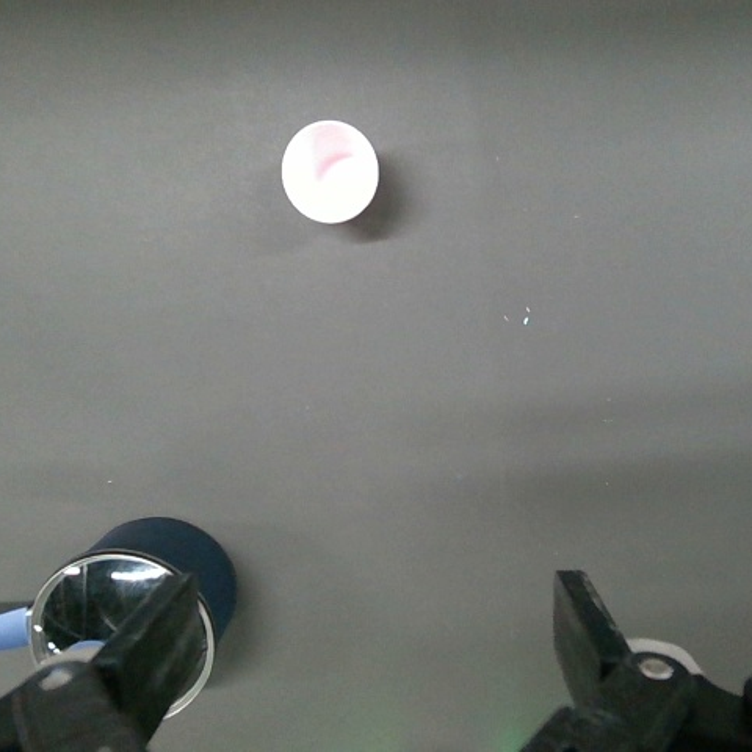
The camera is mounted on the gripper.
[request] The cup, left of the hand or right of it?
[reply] left
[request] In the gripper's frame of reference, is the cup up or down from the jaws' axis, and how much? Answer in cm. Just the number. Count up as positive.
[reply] 20.8
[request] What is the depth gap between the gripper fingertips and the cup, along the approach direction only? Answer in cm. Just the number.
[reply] 35.6
